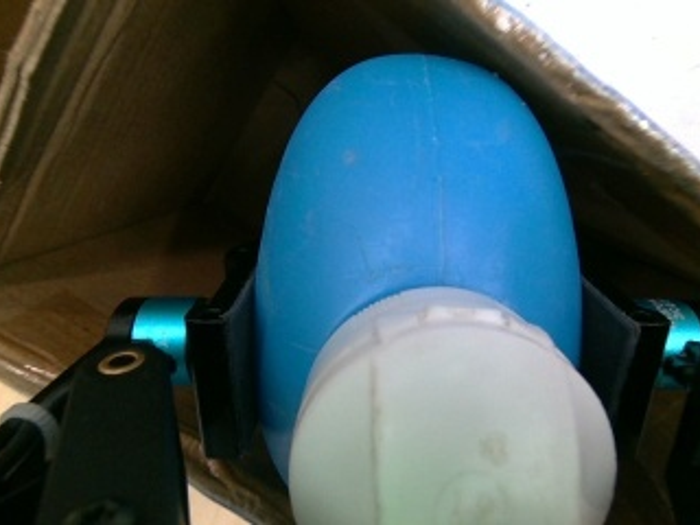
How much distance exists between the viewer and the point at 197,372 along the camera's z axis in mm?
77

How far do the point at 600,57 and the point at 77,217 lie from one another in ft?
0.746

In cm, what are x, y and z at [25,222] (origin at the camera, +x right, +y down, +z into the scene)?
(-6.9, -0.9, 10.1)

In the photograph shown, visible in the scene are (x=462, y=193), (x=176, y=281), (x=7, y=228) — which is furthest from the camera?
(x=176, y=281)

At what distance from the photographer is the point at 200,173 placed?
206mm

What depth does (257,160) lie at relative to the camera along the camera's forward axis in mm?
235

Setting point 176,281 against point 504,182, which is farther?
point 176,281

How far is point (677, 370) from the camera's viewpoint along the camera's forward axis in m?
0.078

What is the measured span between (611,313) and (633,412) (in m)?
0.017

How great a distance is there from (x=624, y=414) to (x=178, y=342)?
7.7 cm

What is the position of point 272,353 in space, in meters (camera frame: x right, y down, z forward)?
(-0.013, 0.015, 0.081)

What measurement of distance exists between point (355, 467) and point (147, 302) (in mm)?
49

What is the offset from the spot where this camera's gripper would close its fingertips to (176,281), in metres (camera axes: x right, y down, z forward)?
(-0.068, -0.001, 0.039)

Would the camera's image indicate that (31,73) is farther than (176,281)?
No

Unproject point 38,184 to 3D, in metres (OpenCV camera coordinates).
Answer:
(-0.063, -0.016, 0.097)

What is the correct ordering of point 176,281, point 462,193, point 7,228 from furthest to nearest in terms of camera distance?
point 176,281
point 7,228
point 462,193

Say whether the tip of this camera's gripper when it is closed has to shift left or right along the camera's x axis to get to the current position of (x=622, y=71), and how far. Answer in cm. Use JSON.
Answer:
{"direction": "right", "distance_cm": 11.5}

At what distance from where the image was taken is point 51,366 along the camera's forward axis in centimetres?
7.6

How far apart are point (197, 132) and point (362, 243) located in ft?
0.403

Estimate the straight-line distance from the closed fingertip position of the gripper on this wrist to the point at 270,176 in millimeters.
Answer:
144

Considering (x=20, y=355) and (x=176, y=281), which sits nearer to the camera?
(x=20, y=355)

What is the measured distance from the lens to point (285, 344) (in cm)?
7.9

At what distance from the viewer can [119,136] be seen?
11.8 cm

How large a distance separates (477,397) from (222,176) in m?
0.207

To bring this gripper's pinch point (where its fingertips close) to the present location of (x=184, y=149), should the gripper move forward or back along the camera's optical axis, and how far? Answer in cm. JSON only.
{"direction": "forward", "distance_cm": 5.9}

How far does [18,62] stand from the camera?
7.3 centimetres

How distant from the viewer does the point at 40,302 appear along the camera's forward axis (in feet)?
0.334
